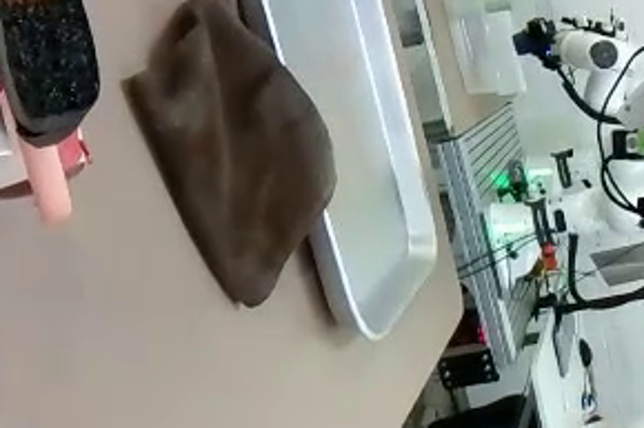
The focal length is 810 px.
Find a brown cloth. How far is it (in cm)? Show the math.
Pixel: (240, 143)
Opposite edges: (176, 16), (294, 252)
Size in pixels = sqrt((294 - 176)**2 + (252 - 16)**2) = 264 px
True size ~ 17.5 cm
Depth = focal length * true size / size in pixels = 810 * 17.5 / 264 = 53.7 cm
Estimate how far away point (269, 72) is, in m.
0.516
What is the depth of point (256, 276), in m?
0.507
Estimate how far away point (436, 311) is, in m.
0.927
